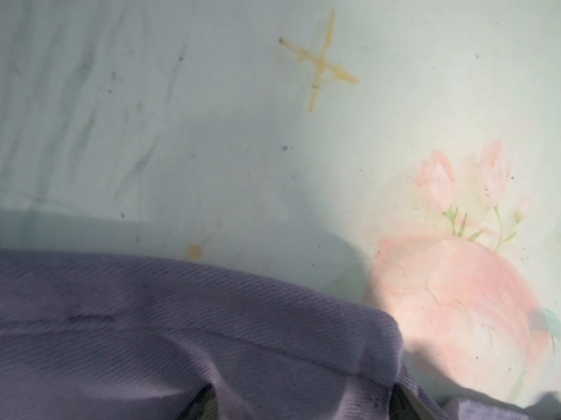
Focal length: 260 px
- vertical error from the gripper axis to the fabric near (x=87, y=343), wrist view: 2.8 centimetres up
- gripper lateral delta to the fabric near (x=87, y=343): 6.4 centimetres left
